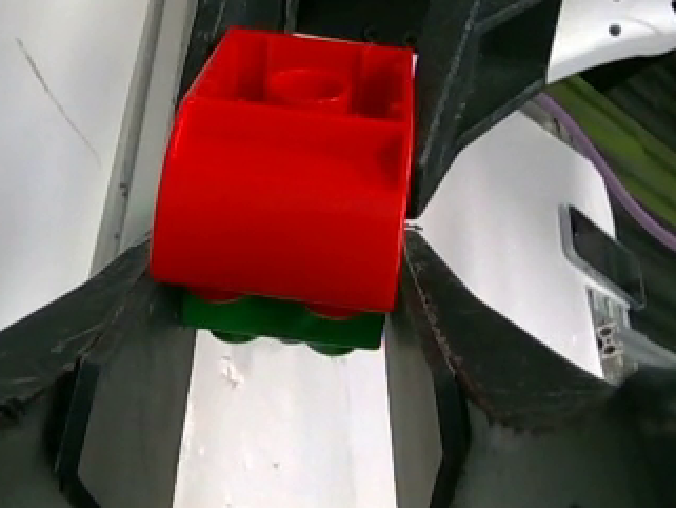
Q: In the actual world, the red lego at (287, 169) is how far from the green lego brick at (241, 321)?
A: 3.2 cm
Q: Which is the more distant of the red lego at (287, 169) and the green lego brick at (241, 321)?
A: The green lego brick
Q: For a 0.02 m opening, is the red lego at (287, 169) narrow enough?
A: No
